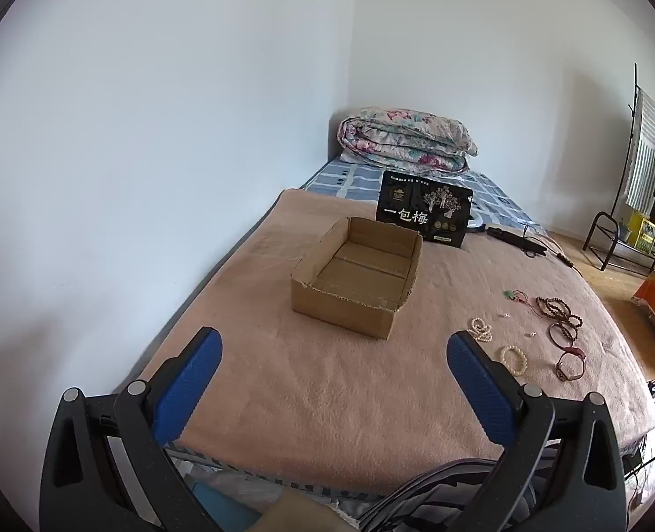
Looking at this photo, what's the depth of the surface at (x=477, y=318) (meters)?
0.427 meters

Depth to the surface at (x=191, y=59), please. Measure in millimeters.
283 millimeters

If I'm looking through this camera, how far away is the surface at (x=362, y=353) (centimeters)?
36.6 centimeters

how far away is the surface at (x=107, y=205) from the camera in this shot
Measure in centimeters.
23.7 centimeters

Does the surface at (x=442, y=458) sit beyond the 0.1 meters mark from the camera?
yes

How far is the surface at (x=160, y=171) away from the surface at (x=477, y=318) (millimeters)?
564 millimeters

